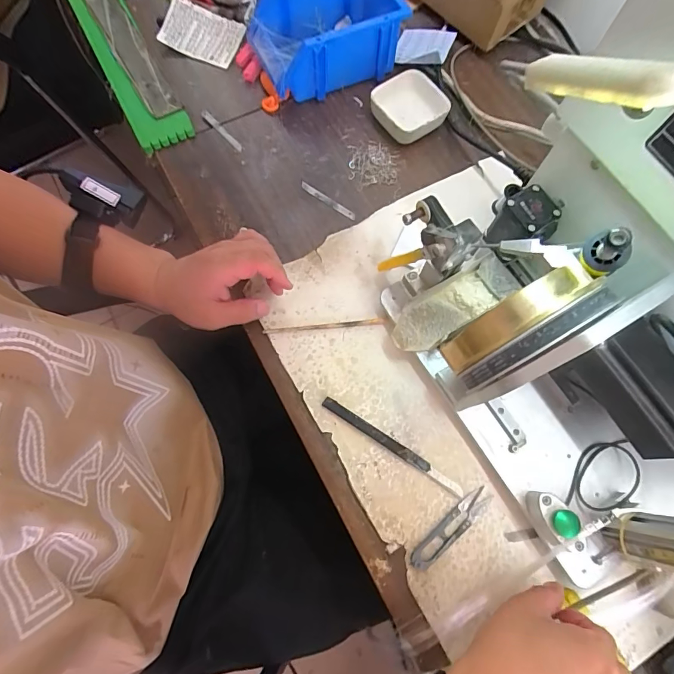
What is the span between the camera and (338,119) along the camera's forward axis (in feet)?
1.812

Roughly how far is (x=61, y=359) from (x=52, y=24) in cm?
86.3

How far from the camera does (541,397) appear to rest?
416mm

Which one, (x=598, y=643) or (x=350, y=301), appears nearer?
(x=598, y=643)

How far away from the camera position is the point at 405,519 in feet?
1.289

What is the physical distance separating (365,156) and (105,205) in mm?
313

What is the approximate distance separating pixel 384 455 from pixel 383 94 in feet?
1.508

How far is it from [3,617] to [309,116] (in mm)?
574

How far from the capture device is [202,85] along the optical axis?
22.48 inches

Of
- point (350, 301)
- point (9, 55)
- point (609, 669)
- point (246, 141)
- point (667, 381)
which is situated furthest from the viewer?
point (9, 55)

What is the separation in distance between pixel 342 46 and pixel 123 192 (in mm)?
337

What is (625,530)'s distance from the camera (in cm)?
34.1

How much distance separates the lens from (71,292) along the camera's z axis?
1.425 ft

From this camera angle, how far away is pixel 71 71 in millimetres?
845

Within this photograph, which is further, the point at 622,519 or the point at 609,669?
the point at 622,519

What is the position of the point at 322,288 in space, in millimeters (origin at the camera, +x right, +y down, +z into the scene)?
(-17, -56, 472)

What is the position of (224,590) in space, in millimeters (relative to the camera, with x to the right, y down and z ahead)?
(-124, 283, 435)

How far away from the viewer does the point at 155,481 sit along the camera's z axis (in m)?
0.372

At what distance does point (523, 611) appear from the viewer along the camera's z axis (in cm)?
31.1

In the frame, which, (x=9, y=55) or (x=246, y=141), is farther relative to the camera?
(x=9, y=55)

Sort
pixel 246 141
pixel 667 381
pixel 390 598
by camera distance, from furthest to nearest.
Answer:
pixel 246 141, pixel 390 598, pixel 667 381

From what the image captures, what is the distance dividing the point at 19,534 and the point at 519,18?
32.38 inches

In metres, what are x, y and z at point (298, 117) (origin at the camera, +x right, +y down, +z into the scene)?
(-0.050, -0.289, 0.547)
